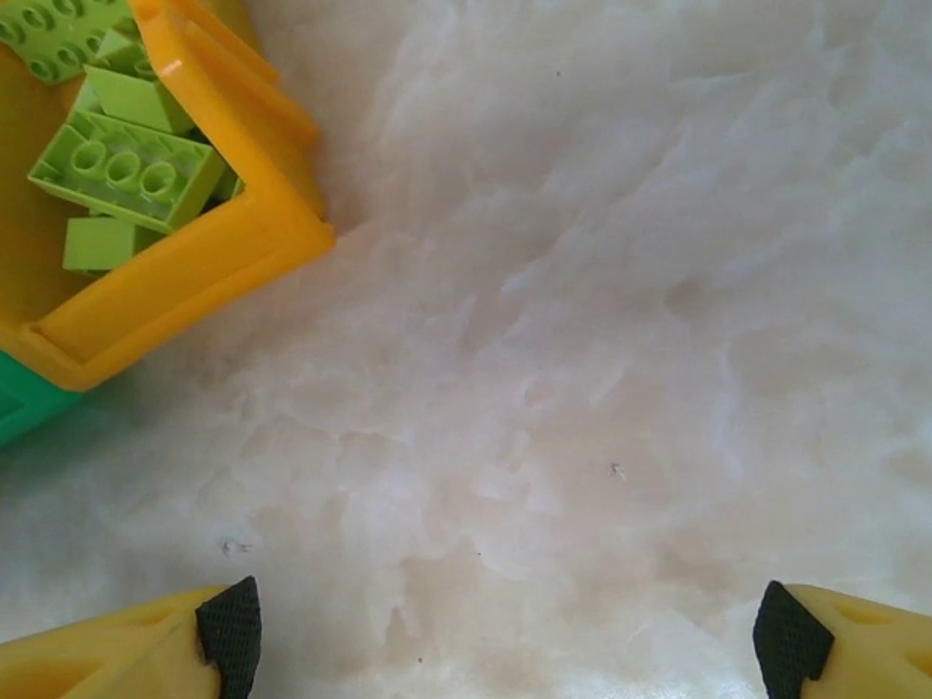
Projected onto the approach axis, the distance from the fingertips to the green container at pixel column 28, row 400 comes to 0.13 meters.
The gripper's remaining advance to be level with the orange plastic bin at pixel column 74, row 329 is 0.13 meters.
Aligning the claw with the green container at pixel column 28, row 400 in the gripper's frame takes 0.18 meters left and 0.03 meters down.
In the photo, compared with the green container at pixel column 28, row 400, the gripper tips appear lower.
